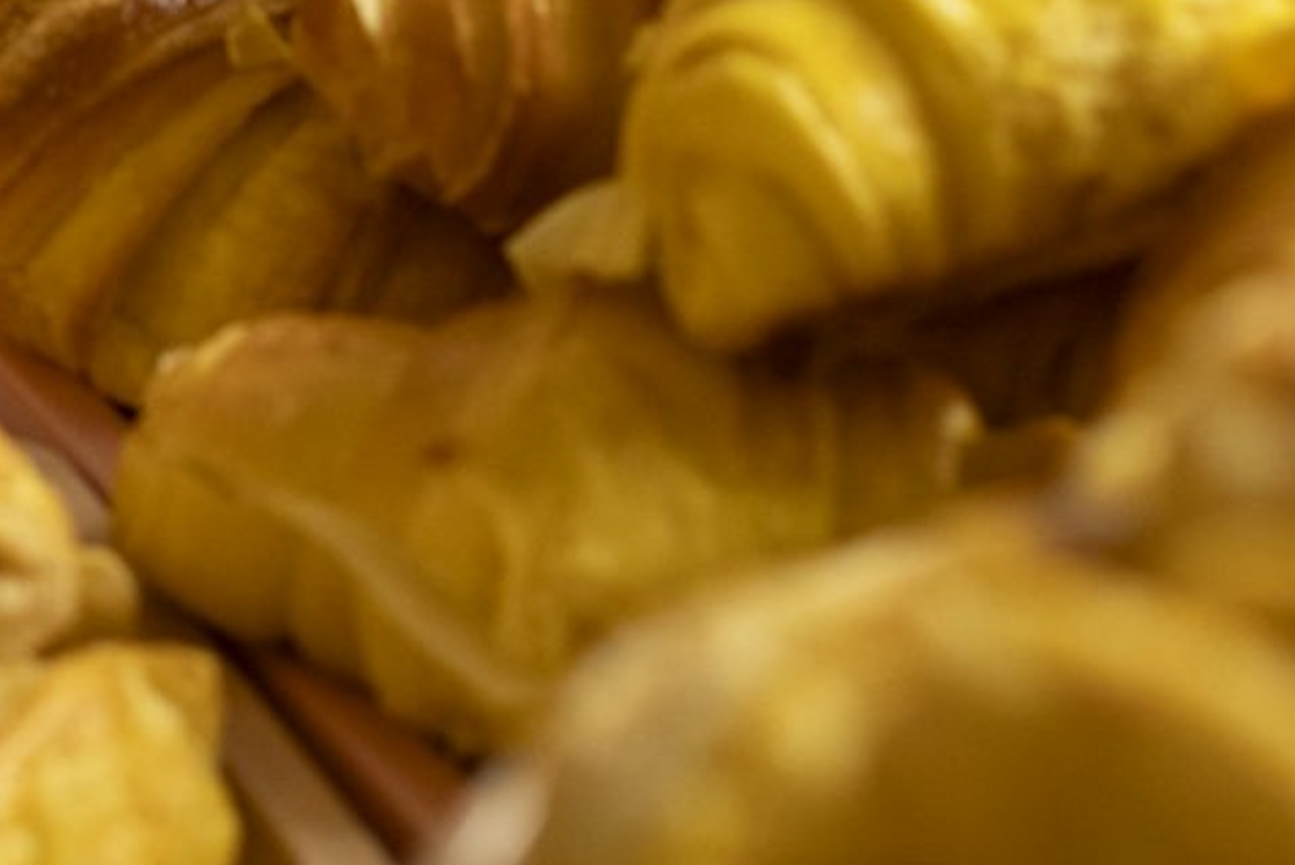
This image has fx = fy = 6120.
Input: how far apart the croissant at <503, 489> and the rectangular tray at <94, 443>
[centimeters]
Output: about 10.8 centimeters
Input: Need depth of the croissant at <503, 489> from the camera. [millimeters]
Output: about 851 millimeters
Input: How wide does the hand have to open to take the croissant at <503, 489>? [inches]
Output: about 2.4 inches
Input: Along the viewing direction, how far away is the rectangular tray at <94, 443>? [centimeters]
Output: about 94.3 centimeters
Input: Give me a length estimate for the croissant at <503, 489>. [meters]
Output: about 0.119 meters
